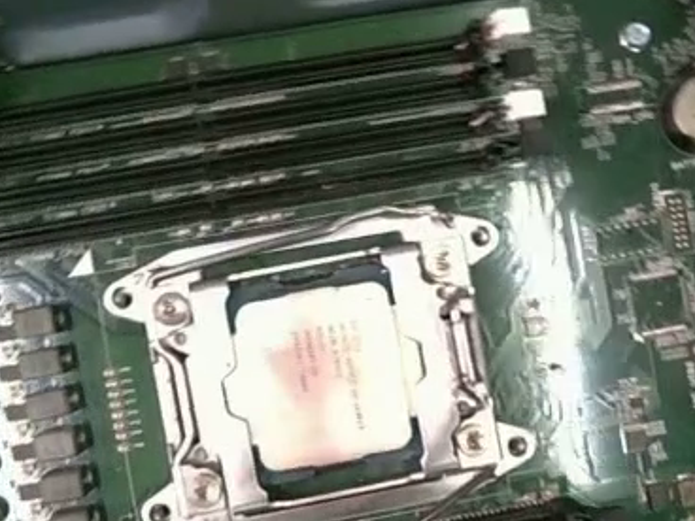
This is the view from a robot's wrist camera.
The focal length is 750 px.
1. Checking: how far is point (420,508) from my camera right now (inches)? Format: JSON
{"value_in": 8}
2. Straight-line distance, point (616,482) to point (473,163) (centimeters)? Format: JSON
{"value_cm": 9}
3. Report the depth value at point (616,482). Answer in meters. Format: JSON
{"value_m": 0.20}
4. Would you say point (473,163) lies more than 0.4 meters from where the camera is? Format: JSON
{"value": false}
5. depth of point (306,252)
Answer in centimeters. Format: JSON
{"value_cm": 19}
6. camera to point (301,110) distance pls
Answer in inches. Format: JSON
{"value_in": 8}
